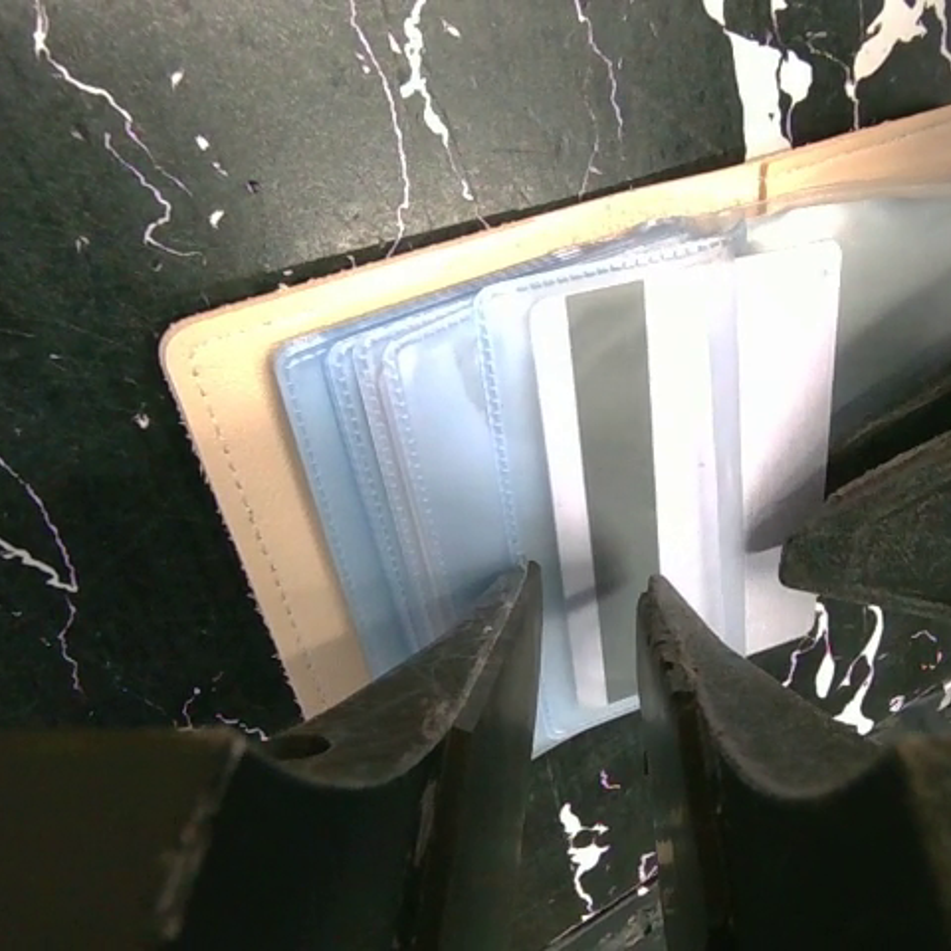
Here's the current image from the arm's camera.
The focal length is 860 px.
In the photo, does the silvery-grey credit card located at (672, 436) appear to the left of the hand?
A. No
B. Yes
A

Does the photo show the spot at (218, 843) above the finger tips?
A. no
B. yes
A

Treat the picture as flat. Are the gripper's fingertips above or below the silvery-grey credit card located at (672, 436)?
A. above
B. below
B

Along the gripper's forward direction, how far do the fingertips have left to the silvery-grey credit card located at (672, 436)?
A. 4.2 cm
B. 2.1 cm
B

